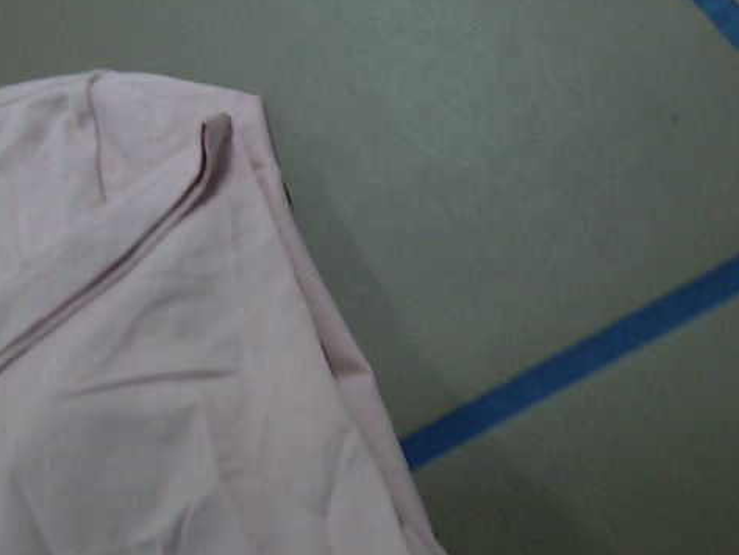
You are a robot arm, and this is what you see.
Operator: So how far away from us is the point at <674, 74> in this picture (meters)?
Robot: 0.234 m.
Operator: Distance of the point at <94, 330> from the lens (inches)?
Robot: 9.8 in.
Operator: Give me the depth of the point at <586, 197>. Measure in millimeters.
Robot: 229 mm.
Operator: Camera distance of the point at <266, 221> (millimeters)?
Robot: 246 mm.
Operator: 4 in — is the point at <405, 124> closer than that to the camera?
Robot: No.
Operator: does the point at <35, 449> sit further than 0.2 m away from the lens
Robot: Yes.
